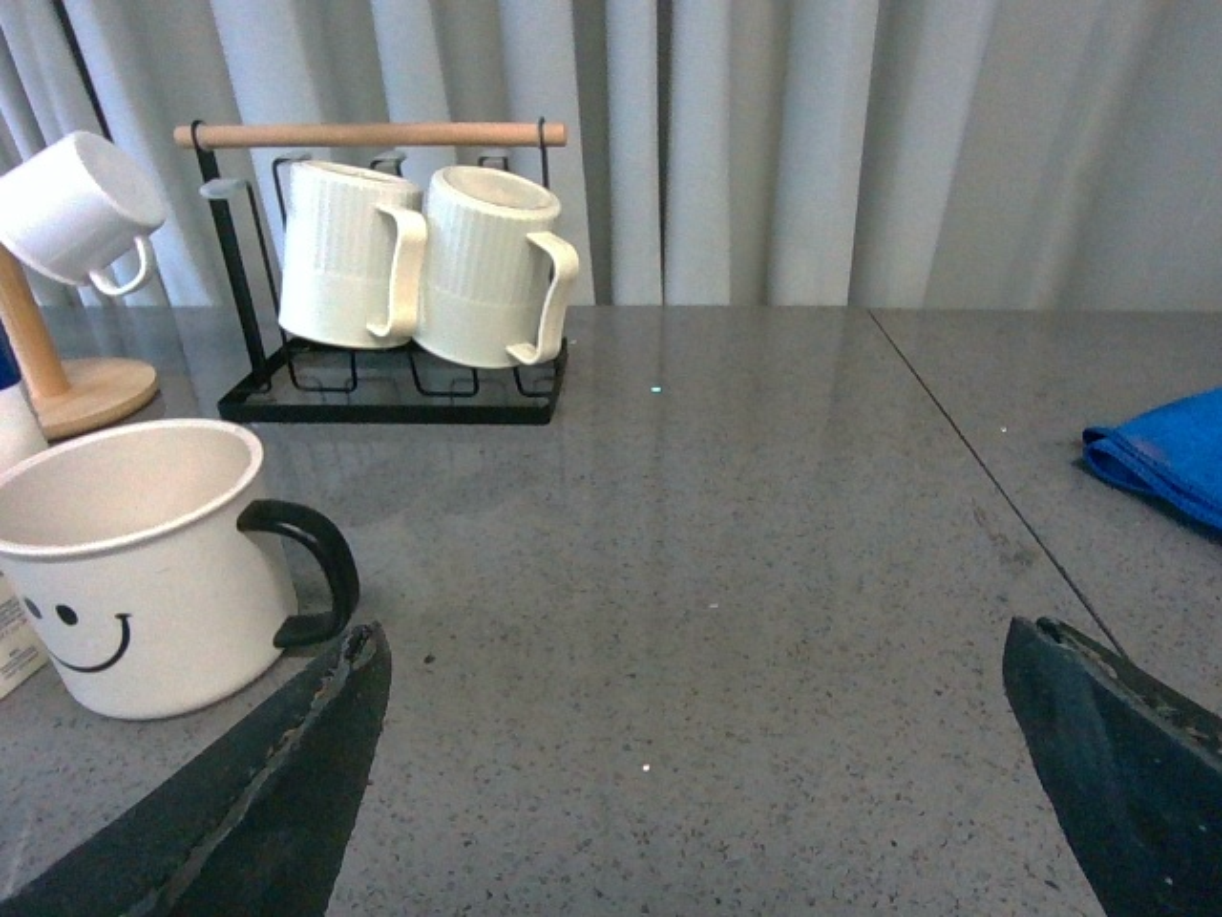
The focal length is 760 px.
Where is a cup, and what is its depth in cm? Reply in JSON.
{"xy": [134, 564], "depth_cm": 24.8}
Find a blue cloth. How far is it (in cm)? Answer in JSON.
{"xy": [1167, 455], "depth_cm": 40.6}
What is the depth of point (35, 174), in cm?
45.1
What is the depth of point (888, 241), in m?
0.705
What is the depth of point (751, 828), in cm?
24.9
